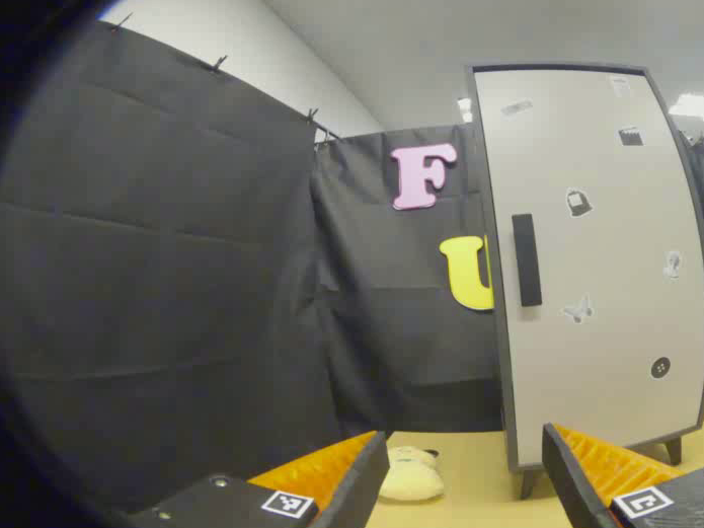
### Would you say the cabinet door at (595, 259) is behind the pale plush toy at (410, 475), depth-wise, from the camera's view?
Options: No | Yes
No

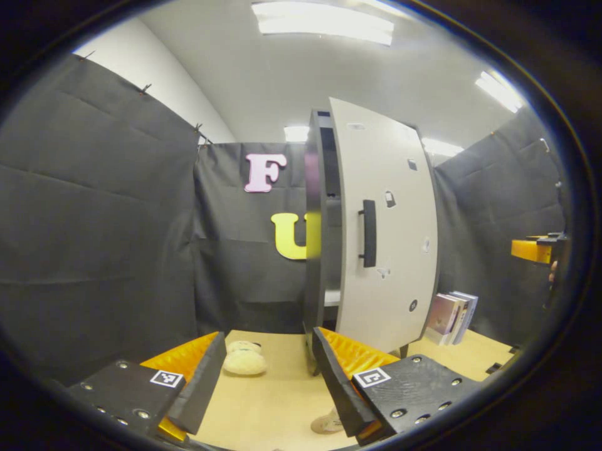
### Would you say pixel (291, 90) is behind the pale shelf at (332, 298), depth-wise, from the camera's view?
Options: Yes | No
Yes

